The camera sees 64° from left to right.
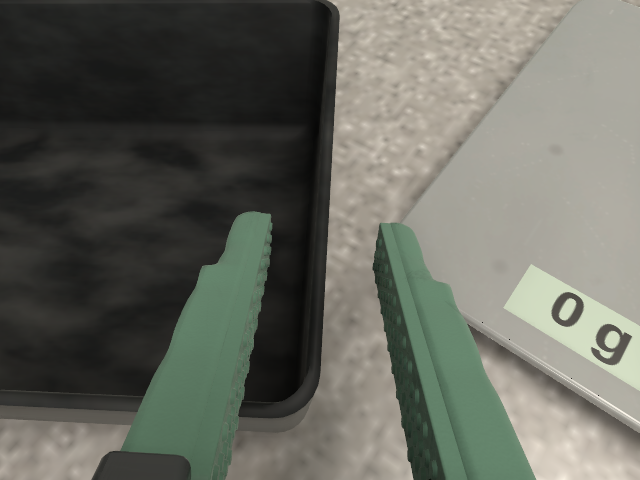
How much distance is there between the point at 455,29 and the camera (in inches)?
12.29

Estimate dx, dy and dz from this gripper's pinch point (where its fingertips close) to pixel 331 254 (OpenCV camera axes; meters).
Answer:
(0.004, 0.006, 0.071)

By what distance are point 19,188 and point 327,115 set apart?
0.572ft

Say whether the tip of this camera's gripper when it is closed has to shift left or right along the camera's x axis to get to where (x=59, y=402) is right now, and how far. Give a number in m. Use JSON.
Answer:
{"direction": "left", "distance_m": 0.069}

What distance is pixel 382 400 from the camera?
0.205m

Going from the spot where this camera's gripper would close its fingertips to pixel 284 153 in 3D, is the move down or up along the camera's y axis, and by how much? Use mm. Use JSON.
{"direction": "up", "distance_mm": 45}

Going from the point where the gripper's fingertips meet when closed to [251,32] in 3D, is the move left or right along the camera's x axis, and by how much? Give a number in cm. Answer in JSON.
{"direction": "left", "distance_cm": 3.1}

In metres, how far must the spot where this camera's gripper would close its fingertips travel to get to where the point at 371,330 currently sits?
0.067

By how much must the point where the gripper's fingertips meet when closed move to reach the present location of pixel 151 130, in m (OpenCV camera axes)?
(-0.091, -0.058, 0.106)

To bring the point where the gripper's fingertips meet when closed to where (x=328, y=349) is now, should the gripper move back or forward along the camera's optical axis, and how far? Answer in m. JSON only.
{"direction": "forward", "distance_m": 0.048}

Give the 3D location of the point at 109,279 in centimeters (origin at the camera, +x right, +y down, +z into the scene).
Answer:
(-9.5, 1.8, 23.3)

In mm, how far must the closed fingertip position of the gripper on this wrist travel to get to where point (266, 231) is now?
24

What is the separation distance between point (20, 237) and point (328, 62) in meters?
0.168

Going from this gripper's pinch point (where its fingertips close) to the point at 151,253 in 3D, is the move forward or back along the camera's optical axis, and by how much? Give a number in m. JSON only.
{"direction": "forward", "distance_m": 0.070}

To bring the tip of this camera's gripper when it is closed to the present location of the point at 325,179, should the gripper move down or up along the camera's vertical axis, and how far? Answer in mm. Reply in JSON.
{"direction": "up", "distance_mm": 20}

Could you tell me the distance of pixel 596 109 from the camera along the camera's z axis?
25.2cm

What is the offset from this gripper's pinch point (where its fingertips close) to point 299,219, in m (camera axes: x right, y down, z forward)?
(-0.011, -0.010, 0.076)

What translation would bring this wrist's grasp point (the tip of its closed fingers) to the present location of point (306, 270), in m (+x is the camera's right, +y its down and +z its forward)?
(-0.007, 0.013, 0.058)

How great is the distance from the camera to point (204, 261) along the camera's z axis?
0.235m

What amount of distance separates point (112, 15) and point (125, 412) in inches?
6.76
